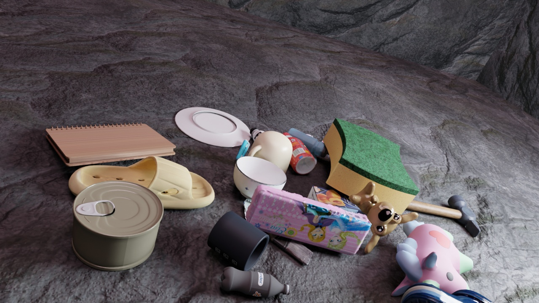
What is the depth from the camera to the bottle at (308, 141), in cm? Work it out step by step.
Edge pixels: (291, 127), (324, 156)
Actual size across the view: about 12.0 cm
Size in pixels = sqrt((324 - 291)^2 + (156 - 127)^2) = 44 px
Focal length: about 390 px
Distance = focal length * actual size / size in pixels = 390 * 12.0 / 44 = 106.4 cm
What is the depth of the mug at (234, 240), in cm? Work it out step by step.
Edge pixels: (214, 225), (260, 256)
Actual size across the view: about 9.5 cm
Size in pixels = sqrt((260 - 214)^2 + (256 - 225)^2) = 55 px
Distance = focal length * actual size / size in pixels = 390 * 9.5 / 55 = 67.4 cm
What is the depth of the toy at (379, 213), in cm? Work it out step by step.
Edge pixels: (364, 252), (417, 213)
Actual size across the view: about 13.4 cm
Size in pixels = sqrt((417 - 364)^2 + (252 - 213)^2) = 66 px
Distance = focal length * actual size / size in pixels = 390 * 13.4 / 66 = 79.2 cm
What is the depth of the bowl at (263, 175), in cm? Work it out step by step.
Edge pixels: (233, 177), (286, 177)
Actual size across the view: about 11.3 cm
Size in pixels = 286 - 233 = 53 px
Distance = focal length * actual size / size in pixels = 390 * 11.3 / 53 = 83.2 cm
